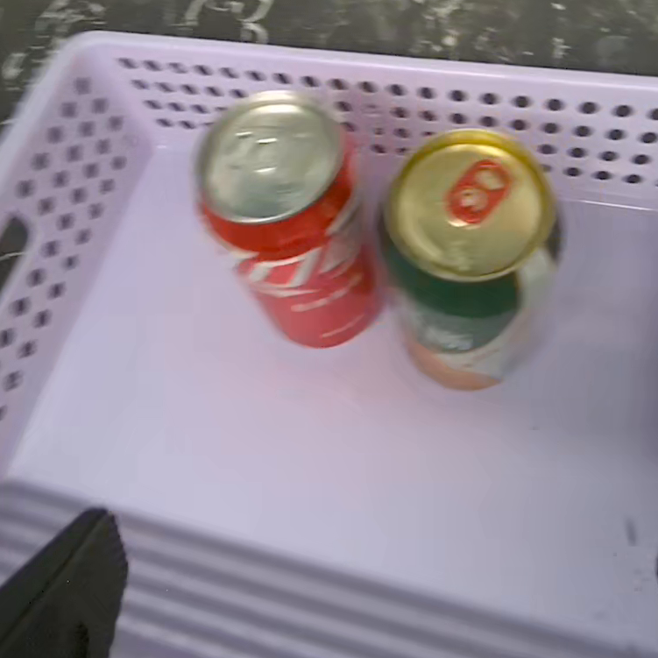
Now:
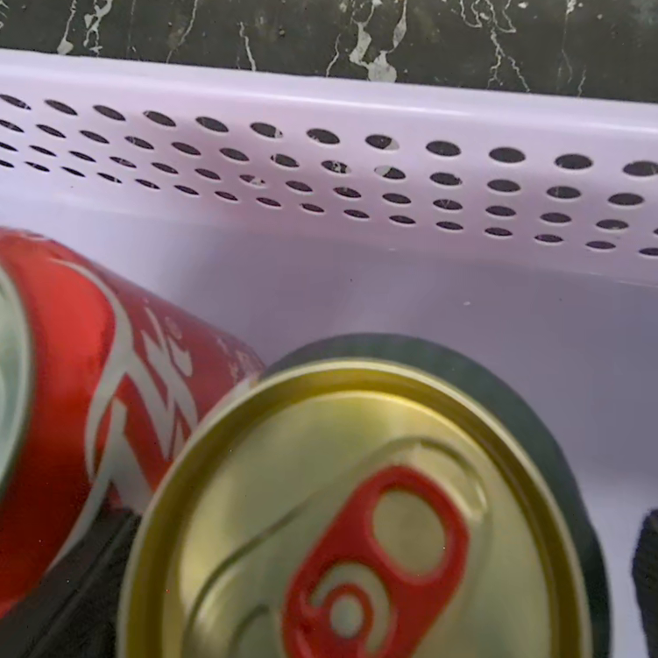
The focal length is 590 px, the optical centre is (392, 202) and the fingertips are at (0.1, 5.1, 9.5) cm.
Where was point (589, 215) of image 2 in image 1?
[564, 146]
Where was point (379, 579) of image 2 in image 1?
[480, 190]
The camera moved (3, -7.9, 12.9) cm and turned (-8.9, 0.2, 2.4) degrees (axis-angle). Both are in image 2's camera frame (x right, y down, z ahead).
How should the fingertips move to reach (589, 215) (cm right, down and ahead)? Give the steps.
Same point in image 1: (564, 146)
Lens distortion: small
Without the rotation = (564, 146) rotated by (8.9, -0.2, -2.4) degrees = (562, 44)
Disparity in y = 44 − 215 = -171 px
Pixels from centre = 44 − 202 = -158 px
Depth = (focal length × move down − pixels from centre × move ahead) ÷ disparity = (590 × (-7.9) − (-158) × 12.9) ÷ (-171) = (-4661 − (-2038.2)) ÷ (-171) = -2622.8 ÷ (-171) = 15.3 cm
Right of the camera = (x − centre x) × depth ÷ focal length = (589 − 392) × 15.3 ÷ 590 = 5.1 cm
Down from the camera = (y − centre y) × depth ÷ focal length = (215 − 202) × 15.3 ÷ 590 = 0.3 cm
From the fingertips = (right, down, depth) − fingertips = (5.1, 0.3, 15.3) − (0.1, 5.1, 9.5) = (5.0, -4.8, 5.8) cm
Between the fingers? no
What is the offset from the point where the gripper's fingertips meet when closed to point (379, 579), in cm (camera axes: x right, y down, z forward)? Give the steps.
Same point in image 1: (480, 190)
Lens distortion: small
Without the rotation = (480, 190) rotated by (8.9, -0.2, -2.4) degrees = (477, 94)
Disparity in y = 94 − 579 = -485 px
Pixels from centre = 94 − 202 = -108 px
Depth = (focal length × move down − pixels from centre × move ahead) ÷ disparity = (590 × (-7.9) − (-108) × 12.9) ÷ (-485) = (-4661 − (-1393.2)) ÷ (-485) = -3267.8 ÷ (-485) = 6.7 cm
Right of the camera ≈ -0.1 cm
Down from the camera ≈ 4.0 cm
From the fingertips = (right, down, depth) − fingertips = (-0.1, 4.0, 6.7) − (0.1, 5.1, 9.5) = (-0.2, -1.1, -2.8) cm
Between the fingers? no
